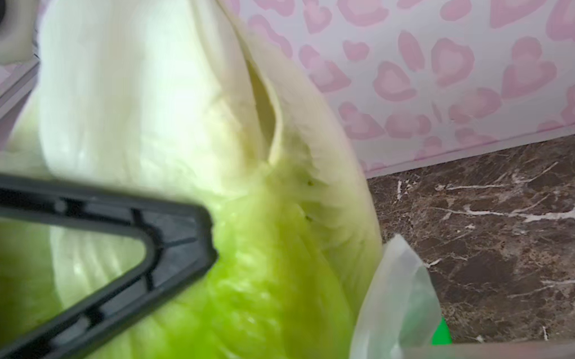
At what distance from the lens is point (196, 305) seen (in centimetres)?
9.4

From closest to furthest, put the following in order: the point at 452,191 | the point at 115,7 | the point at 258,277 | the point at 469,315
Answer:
the point at 258,277 → the point at 115,7 → the point at 469,315 → the point at 452,191

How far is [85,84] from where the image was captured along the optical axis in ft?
0.36

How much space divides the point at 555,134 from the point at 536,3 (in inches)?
6.15

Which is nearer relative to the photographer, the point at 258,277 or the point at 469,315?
the point at 258,277

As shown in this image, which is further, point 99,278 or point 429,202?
point 429,202

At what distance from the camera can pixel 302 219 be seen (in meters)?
0.10

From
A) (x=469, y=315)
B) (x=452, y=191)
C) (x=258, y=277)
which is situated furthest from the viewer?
(x=452, y=191)

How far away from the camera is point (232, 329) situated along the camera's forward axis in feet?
0.28

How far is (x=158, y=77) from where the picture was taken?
11.0 cm

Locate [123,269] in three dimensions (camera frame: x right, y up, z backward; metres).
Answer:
(-0.039, -0.022, -0.103)

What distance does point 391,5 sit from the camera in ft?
1.59

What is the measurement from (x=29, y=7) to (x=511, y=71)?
48.6 cm

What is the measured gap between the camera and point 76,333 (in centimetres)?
9.6

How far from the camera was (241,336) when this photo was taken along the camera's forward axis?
0.277 ft

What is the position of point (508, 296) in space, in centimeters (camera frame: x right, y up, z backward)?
(23.7, -11.8, -35.8)

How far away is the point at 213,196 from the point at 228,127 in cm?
1.6

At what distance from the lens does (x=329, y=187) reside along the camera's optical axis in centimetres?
11.1

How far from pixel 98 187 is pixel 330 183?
58 millimetres

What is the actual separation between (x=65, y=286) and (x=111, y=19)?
64 millimetres

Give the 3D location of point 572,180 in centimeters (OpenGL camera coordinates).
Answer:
(33.6, 0.1, -39.2)

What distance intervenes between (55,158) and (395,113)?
0.54 meters

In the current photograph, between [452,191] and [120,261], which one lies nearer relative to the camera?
[120,261]
